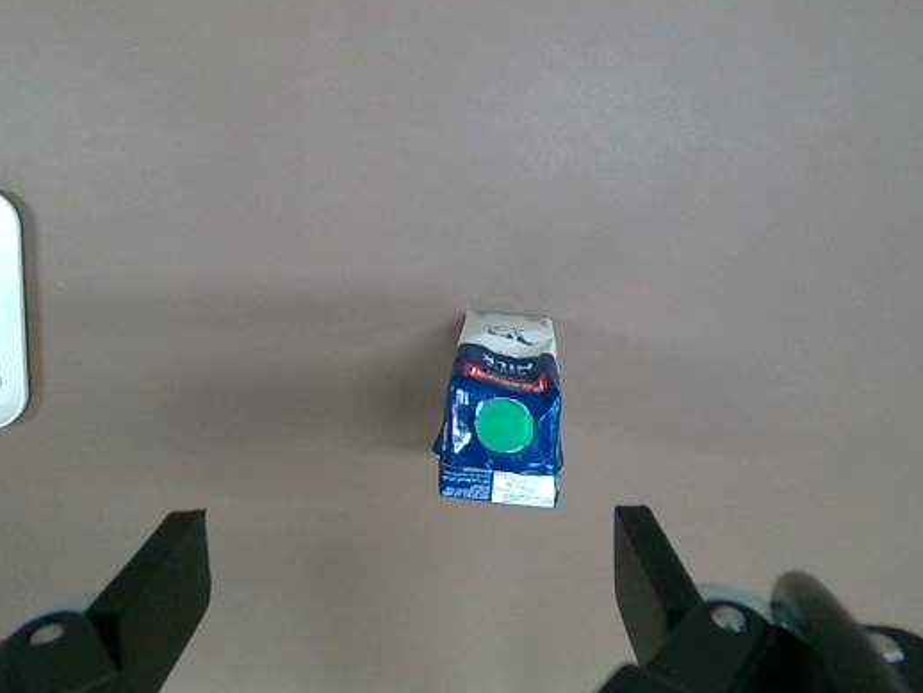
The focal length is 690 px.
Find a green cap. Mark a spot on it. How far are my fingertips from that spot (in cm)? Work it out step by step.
Where the fingertips would meet: at (411, 519), depth ≈ 16.4 cm
Green cap: at (506, 426), depth ≈ 40.5 cm
Forward = object depth − fingertip depth = 40.5 − 16.4 = 24.1 cm
Right of the fingertips ≈ 4.0 cm
Down from the fingertips ≈ 3.3 cm
Distance = √(forward² + right² + down²) = √(24.1² + 4.0² + 3.3²) = 24.7 cm
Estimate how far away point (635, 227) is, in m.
0.589
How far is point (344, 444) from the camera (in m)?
0.623
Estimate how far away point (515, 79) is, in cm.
58.1
